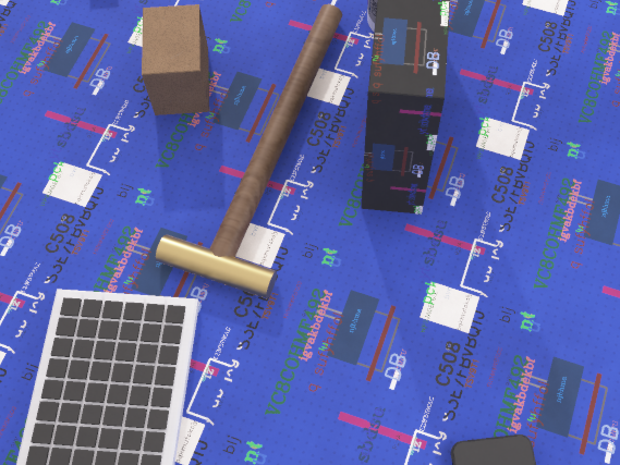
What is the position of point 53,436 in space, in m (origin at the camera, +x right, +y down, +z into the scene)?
(-0.216, 0.172, 0.763)

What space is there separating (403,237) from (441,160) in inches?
3.74

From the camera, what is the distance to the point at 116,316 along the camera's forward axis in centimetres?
80.4

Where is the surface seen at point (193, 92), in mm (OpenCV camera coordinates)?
(-116, -139, 880)

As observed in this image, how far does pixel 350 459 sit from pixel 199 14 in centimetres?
45.4

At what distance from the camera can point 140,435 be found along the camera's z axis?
75.8 cm

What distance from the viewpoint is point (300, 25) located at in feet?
3.148

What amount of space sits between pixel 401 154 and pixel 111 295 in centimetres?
29.3

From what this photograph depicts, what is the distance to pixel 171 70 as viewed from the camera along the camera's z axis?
850 mm

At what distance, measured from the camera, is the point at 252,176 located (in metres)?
0.852

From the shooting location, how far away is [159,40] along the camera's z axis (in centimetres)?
86.5

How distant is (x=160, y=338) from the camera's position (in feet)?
2.616

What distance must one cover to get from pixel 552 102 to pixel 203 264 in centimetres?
39.8

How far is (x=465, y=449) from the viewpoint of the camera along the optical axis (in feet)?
2.473

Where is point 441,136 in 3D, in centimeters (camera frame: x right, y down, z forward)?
(13.4, -9.8, 89.6)

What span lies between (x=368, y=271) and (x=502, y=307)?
0.129 meters

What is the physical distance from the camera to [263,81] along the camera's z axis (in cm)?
93.0
